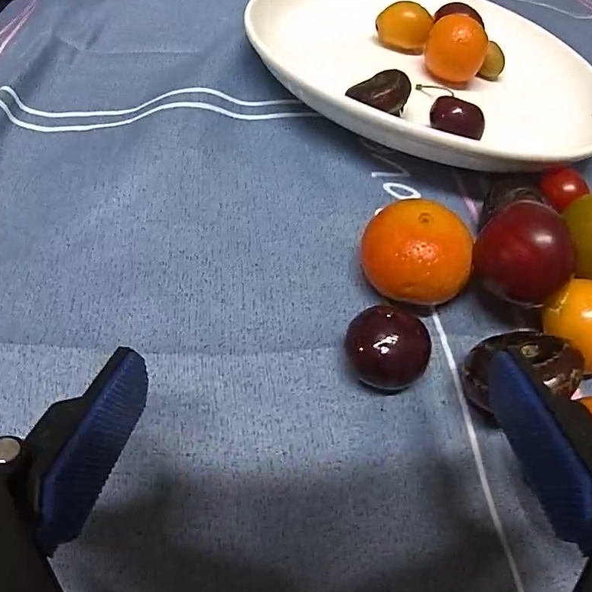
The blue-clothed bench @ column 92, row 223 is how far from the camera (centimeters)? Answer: around 18.5 centimeters
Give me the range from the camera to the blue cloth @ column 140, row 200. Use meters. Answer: around 0.197 meters
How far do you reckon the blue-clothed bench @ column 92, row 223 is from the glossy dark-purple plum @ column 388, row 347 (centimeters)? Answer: around 13.2 centimeters
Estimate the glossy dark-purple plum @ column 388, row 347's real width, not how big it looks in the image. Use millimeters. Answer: around 27 millimeters
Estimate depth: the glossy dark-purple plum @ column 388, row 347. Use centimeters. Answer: around 14.2 centimeters
